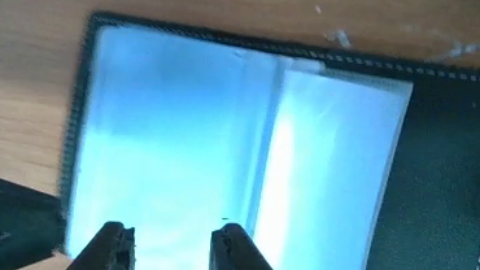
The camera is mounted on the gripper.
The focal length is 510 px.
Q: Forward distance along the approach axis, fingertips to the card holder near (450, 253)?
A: 4.2 centimeters
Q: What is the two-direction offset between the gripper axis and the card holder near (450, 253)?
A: right: 8.4 centimeters, down: 4.9 centimeters
